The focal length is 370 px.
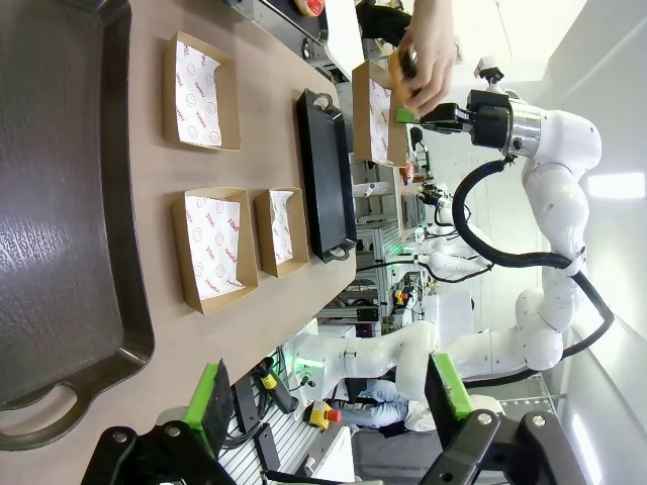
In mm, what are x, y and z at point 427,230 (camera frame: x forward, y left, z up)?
(2896, -849, 136)

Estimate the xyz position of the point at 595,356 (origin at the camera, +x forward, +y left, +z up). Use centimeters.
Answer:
(274.2, -265.6, -105.7)

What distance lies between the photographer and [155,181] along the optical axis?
1.228 feet

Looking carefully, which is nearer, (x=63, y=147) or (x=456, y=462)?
(x=456, y=462)

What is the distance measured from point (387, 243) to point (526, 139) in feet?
6.642

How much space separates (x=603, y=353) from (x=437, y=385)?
3720 mm

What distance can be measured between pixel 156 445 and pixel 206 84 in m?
0.486

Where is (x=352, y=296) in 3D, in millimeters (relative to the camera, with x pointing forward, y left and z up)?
(2574, -210, -347)

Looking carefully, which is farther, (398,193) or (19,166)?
(398,193)

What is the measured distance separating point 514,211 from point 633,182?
182.2 cm

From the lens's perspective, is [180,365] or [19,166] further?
[180,365]

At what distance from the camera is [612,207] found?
8.296ft

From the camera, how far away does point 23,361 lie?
210 mm

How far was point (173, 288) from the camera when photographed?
39.6 cm

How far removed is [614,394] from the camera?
2346 mm

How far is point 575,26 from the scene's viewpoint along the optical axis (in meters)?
2.564

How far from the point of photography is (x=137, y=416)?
318mm

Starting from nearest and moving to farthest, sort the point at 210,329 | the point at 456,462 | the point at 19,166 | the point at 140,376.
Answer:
1. the point at 456,462
2. the point at 19,166
3. the point at 140,376
4. the point at 210,329

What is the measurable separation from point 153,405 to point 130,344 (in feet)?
0.262

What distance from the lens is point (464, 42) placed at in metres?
3.619

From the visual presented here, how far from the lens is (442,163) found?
415.0cm

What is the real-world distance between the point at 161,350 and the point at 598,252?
3.735m

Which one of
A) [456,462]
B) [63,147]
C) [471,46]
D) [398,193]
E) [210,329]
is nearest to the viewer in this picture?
[456,462]
